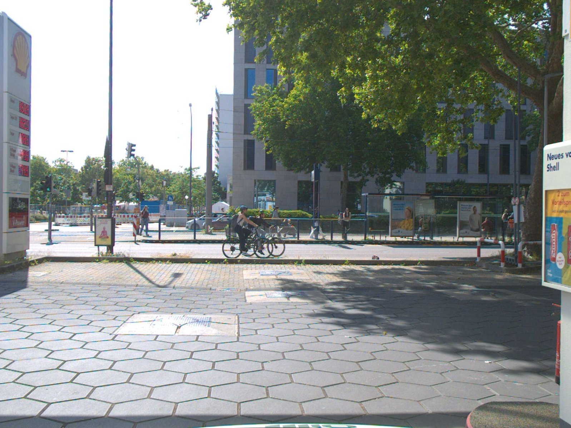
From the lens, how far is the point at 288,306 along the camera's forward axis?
9657mm

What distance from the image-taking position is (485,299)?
1045 cm

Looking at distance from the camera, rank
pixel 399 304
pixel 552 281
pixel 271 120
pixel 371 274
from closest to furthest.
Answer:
pixel 552 281 < pixel 399 304 < pixel 371 274 < pixel 271 120

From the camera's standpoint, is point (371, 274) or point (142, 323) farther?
point (371, 274)

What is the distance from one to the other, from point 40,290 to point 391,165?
48.7m

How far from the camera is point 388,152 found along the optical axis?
51.5m

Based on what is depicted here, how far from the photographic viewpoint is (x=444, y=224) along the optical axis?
4336 centimetres

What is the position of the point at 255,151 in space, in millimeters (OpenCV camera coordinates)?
(-3421, -6888, 66445)

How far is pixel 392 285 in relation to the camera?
1252 cm

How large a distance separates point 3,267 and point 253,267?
19.6 ft

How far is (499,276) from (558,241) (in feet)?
35.5

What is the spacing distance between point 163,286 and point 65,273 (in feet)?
9.31

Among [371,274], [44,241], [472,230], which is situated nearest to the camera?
[371,274]

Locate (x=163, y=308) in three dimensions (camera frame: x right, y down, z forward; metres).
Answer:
(-1.96, 1.45, 9.26)

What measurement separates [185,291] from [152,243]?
18112mm

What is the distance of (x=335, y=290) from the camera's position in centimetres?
1197

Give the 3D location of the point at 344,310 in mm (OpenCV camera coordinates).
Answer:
(969, 1507, 9514)

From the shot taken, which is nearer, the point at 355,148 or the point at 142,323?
the point at 142,323

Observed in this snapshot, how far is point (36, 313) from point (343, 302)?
5045mm

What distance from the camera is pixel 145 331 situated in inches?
286

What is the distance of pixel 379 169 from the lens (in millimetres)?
56068

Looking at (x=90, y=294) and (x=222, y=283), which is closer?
(x=90, y=294)

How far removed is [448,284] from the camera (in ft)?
41.5
